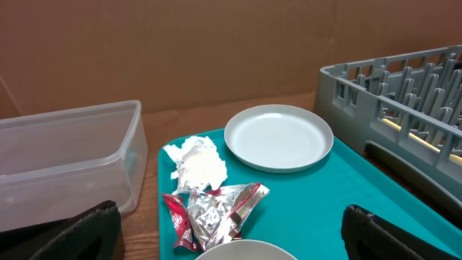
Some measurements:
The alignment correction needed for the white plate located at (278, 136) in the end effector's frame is 3.4 inches to the right and 5.3 inches down.
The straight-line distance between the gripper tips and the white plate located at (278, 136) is 14.3 inches.
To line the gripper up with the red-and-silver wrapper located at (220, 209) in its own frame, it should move 0.5 inches to the left and 5.1 inches down.
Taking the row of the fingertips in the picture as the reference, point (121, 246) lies below it.
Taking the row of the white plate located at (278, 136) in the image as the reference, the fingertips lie below it.
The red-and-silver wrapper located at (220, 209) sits 7.4 inches from the gripper's fingertips.
